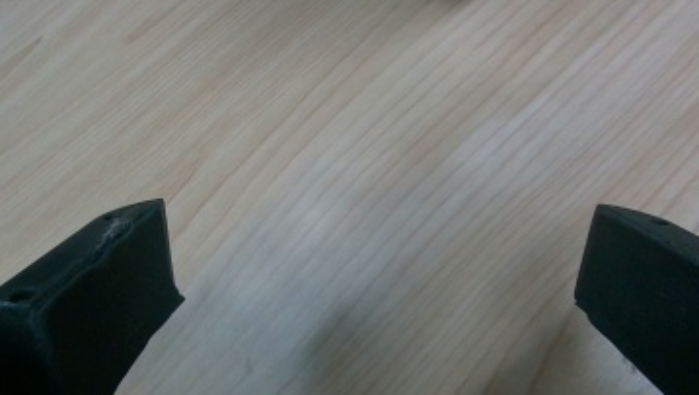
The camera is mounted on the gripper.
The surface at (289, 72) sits 166 mm from the camera.
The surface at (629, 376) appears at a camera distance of 101 mm.
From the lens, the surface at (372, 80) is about 154 mm away.
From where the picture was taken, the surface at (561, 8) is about 145 mm away.
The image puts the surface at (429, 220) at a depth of 128 mm.
